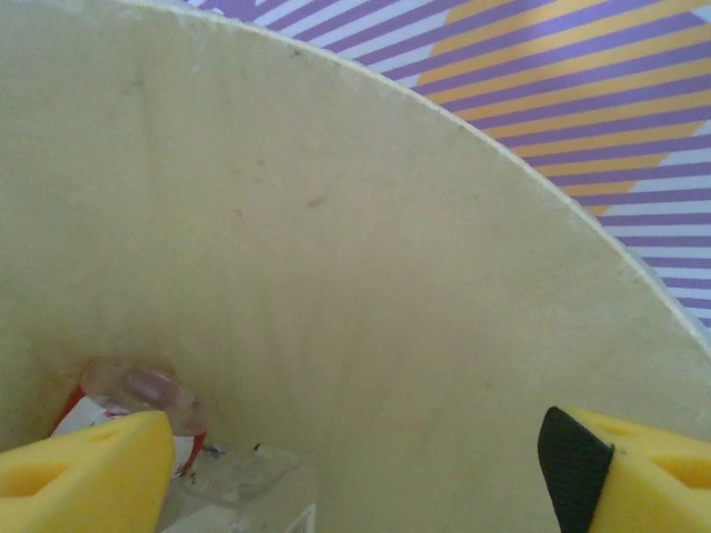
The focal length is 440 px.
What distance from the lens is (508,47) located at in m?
0.148

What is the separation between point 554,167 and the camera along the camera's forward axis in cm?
16.2

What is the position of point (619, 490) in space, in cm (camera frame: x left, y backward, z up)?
(-4.2, -6.8, -3.5)

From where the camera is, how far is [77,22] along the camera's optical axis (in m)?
0.103

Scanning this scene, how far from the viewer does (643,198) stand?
150mm

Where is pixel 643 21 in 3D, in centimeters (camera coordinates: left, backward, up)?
(-8.5, -12.5, 7.1)

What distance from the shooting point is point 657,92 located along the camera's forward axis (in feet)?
0.433

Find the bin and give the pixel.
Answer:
[333, 244]

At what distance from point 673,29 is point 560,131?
41 millimetres

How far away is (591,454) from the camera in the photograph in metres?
0.075

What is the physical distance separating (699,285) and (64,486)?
0.633 ft

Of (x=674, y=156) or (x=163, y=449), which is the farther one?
(x=674, y=156)

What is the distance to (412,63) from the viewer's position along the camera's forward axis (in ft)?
0.561

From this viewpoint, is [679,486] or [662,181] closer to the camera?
[679,486]

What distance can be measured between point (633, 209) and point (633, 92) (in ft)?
0.134

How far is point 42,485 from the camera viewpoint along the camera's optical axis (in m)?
0.070

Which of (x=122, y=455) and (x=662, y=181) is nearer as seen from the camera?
(x=122, y=455)
